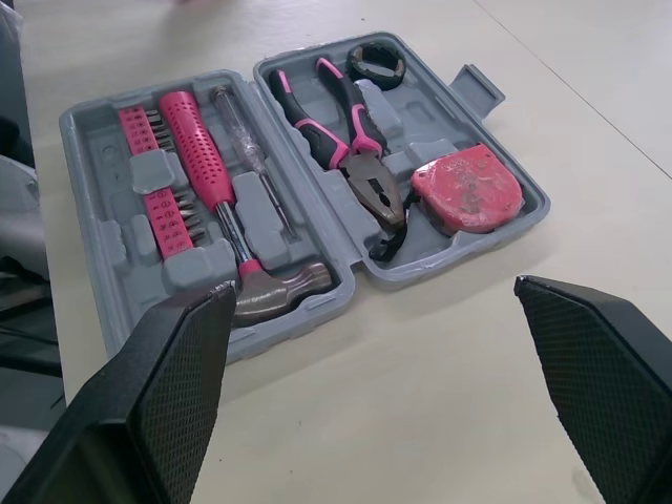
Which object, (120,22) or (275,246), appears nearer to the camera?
(275,246)

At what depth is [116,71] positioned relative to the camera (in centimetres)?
32.0

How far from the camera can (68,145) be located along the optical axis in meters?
0.246

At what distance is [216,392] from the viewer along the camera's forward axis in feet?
0.279

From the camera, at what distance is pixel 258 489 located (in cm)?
17.7

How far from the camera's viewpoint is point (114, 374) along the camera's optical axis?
0.062 m

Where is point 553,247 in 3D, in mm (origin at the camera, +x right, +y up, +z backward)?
(134, 3, -254)

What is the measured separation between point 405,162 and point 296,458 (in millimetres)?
181

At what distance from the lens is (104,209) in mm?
238

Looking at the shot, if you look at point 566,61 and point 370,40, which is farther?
point 566,61

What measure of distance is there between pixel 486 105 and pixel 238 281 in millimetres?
199

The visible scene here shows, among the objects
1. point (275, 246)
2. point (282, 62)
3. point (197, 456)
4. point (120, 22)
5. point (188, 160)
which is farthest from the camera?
point (120, 22)

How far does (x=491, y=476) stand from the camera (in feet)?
0.606

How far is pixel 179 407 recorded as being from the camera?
2.65 inches

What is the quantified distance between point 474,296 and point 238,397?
0.449ft

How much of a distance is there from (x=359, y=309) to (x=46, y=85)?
11.37 inches

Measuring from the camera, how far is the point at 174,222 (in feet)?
0.744

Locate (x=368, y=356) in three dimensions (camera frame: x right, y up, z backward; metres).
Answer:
(0.016, -0.053, -0.212)

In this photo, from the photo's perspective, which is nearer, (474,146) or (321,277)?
(321,277)

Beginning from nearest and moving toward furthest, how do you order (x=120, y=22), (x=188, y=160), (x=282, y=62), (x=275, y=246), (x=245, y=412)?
(x=245, y=412)
(x=275, y=246)
(x=188, y=160)
(x=282, y=62)
(x=120, y=22)

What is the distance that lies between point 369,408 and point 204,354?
137mm

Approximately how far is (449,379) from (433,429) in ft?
0.087

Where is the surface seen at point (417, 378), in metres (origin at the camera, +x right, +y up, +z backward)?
(0.040, -0.063, -0.207)
